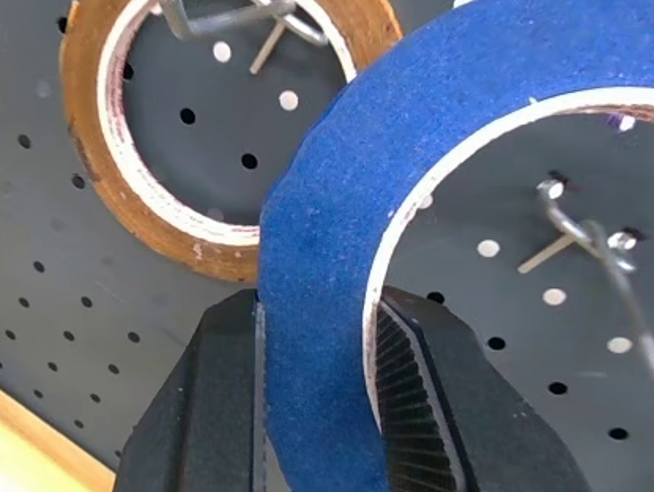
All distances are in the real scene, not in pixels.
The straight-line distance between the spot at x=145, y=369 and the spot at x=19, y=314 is 64 millimeters.
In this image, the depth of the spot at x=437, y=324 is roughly 87 millimeters.
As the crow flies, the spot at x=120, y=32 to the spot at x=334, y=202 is 105 millimeters.
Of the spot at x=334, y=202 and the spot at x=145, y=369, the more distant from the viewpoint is the spot at x=145, y=369.
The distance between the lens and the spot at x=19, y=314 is 259 millimeters.
